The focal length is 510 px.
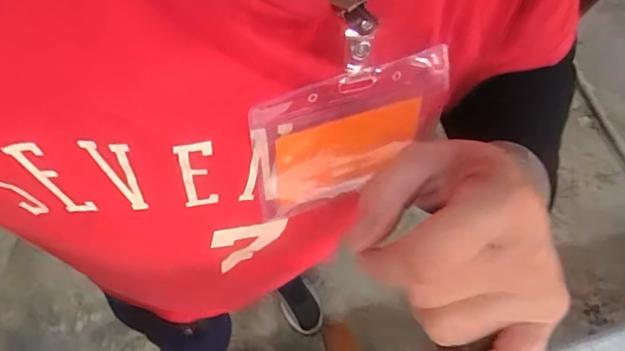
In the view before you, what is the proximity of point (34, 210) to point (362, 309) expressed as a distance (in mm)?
1215

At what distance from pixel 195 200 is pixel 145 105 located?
6.4 centimetres

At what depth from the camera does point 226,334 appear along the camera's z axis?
1.13 meters

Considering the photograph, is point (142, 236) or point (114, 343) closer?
point (142, 236)

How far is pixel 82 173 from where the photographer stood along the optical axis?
22.8 cm

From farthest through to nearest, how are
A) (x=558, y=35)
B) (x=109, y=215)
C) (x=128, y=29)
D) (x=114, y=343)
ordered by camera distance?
(x=114, y=343) > (x=558, y=35) > (x=109, y=215) > (x=128, y=29)

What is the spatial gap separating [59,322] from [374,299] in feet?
2.79

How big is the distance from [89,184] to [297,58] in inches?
4.42

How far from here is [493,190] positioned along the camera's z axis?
0.20m

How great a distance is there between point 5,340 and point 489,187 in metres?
1.51

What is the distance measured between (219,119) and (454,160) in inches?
4.15

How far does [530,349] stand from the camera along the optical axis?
20.6 centimetres

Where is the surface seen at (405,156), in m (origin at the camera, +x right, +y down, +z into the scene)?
(0.042, -0.009, 0.231)

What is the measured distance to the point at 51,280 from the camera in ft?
4.61

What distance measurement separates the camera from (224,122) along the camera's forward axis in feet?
0.70

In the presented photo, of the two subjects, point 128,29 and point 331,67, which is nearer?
point 128,29

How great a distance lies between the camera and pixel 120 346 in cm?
132.8

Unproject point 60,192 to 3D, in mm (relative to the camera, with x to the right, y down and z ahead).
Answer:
(-119, 8, 239)

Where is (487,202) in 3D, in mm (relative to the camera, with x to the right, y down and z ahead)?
(69, 11, 199)

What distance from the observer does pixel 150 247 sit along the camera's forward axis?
29.3 centimetres

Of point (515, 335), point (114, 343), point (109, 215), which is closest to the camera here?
point (515, 335)

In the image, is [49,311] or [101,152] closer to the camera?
[101,152]

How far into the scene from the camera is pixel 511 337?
20.9 cm
